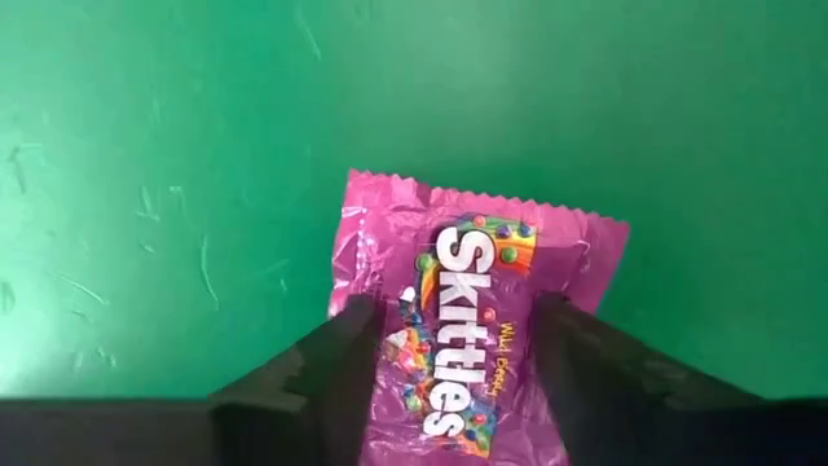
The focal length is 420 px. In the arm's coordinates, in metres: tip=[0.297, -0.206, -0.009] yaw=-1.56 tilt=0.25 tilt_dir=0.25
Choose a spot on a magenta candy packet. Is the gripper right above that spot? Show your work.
Magenta candy packet: at (456, 253)
Where the gripper would land: (456, 310)
Offset right in the image ≈ -0.001 m
Offset up in the image ≈ 0.017 m
Image right, in the arm's axes = (cos(yaw), sin(yaw)) = (cos(-1.56), sin(-1.56)) = (0.011, -1.000)
Image up, in the arm's axes = (-sin(yaw), cos(yaw)) = (1.000, 0.011)
Move = offset right × image right + offset up × image up = -0.001 × (0.011, -1.000) + 0.017 × (1.000, 0.011) = (0.017, 0.001) m
New position = tip + move = (0.297, -0.206) + (0.017, 0.001) = (0.314, -0.205) m
Length of the move = √(0.017² + 0.001²) = 0.017 m
Lined up (within 0.02 m)? 0.017 < 0.02, so yes
